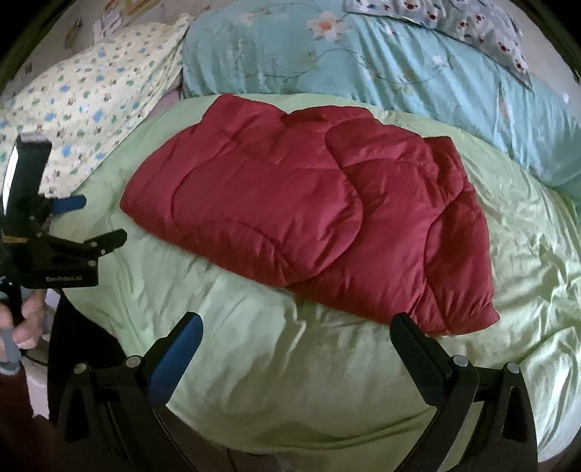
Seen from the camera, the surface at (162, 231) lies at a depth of 24.0 cm.
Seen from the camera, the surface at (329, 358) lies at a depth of 18.2 cm.
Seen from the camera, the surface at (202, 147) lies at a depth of 26.6 cm.
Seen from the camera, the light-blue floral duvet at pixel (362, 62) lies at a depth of 41.9 cm.
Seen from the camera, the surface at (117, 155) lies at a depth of 49.2 cm.
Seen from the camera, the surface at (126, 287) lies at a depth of 25.1 cm.
